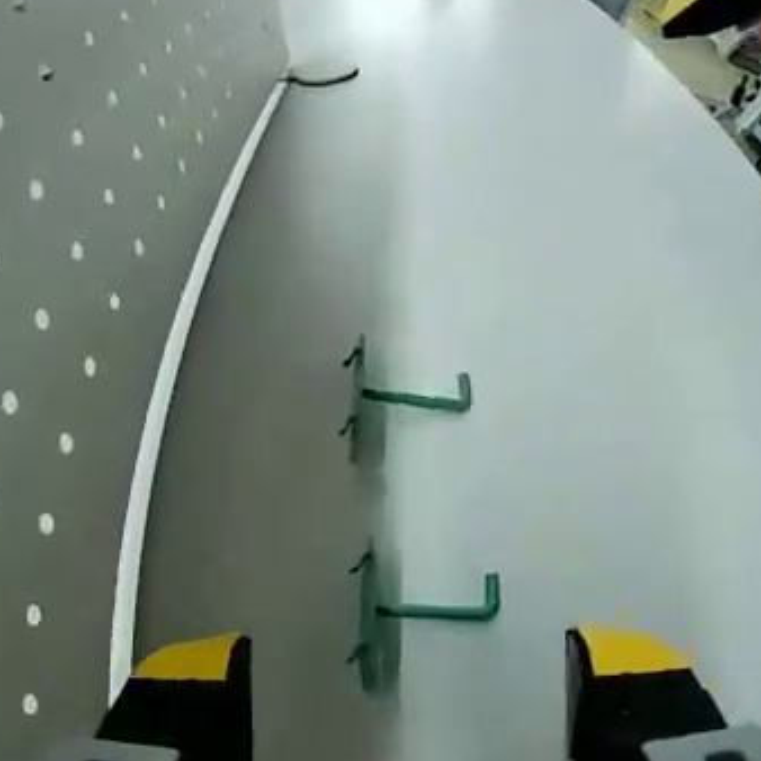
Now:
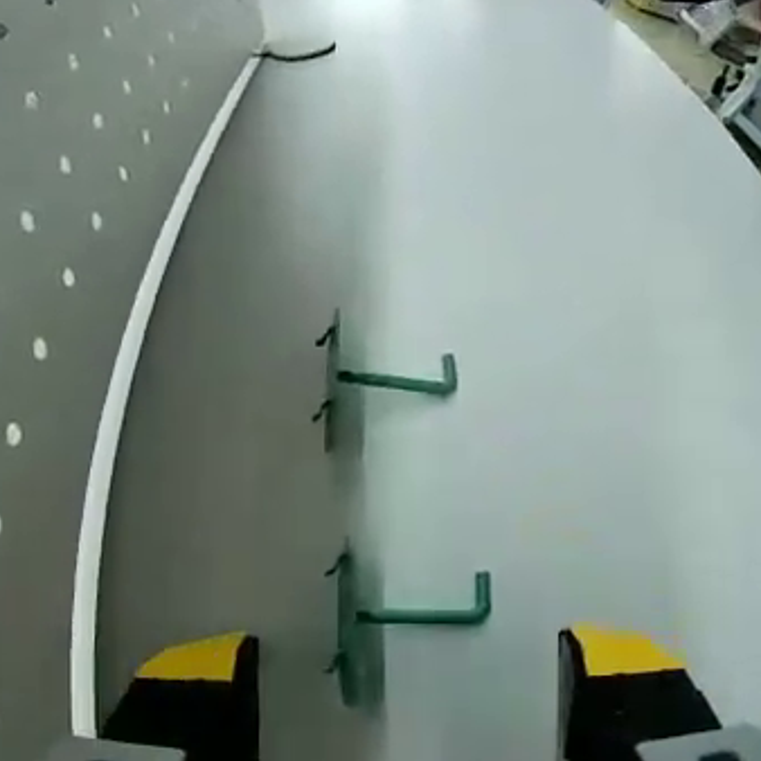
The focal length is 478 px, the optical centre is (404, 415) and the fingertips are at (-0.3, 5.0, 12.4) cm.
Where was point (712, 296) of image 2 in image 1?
[717, 312]
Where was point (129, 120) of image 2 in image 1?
[165, 150]
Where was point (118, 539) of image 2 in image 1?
[157, 542]
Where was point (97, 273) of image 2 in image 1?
[140, 298]
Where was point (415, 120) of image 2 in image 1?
[429, 137]
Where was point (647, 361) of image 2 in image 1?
[653, 376]
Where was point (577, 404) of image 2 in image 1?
[585, 417]
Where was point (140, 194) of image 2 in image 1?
[177, 223]
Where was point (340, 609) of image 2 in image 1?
[362, 604]
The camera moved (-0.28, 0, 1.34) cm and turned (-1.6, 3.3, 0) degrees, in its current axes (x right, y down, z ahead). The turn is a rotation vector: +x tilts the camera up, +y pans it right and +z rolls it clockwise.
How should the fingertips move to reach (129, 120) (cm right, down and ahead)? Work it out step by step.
In image 1: (165, 150)
Lens distortion: too large to triangulate
Depth ≈ 13.2 cm
Right of the camera ≈ -10.4 cm
Down from the camera ≈ -11.1 cm
From the fingertips = (right, down, depth) − fingertips = (-10.4, -11.1, 13.2) − (-0.3, 5.0, 12.4) = (-10.1, -16.1, 0.8) cm
Would closing now pinch that exact spot? no
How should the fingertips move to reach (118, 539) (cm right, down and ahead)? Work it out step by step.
In image 1: (157, 542)
Lens distortion: too large to triangulate
Depth ≈ 13.1 cm
Right of the camera ≈ -9.3 cm
Down from the camera ≈ 4.0 cm
From the fingertips = (right, down, depth) − fingertips = (-9.3, 4.0, 13.1) − (-0.3, 5.0, 12.4) = (-9.0, -1.0, 0.7) cm
Would closing now pinch that exact spot? no
